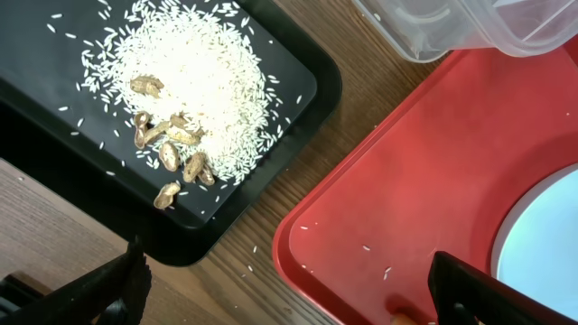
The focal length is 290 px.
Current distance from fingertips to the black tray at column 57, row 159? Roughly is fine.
0.21 meters, roughly.
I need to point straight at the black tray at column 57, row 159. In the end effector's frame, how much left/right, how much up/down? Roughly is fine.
It's 0.17 meters left and 0.02 meters down in the gripper's frame.
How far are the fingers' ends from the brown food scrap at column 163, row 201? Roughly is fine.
My estimate: 0.18 meters.
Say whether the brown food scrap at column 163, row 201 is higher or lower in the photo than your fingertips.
In the photo, the brown food scrap at column 163, row 201 appears higher than the fingertips.
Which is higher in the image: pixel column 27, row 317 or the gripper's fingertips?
In the image, the gripper's fingertips appear higher than pixel column 27, row 317.
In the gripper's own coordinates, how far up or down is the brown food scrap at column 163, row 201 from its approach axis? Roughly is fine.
Shift 0.06 meters down.
